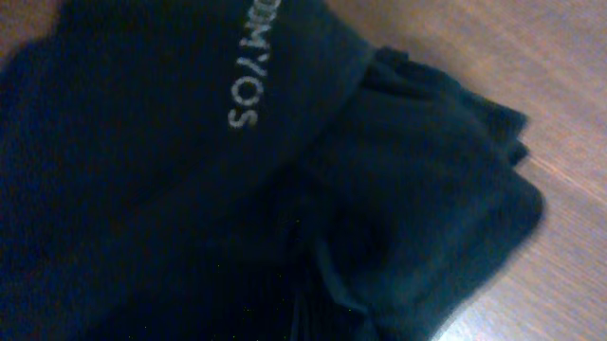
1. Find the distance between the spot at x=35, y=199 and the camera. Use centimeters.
18.0
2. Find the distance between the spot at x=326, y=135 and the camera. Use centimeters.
18.3
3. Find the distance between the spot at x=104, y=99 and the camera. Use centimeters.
18.5
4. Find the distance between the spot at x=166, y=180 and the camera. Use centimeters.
17.7
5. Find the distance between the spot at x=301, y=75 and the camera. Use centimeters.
17.9
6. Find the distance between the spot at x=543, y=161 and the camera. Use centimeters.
20.7
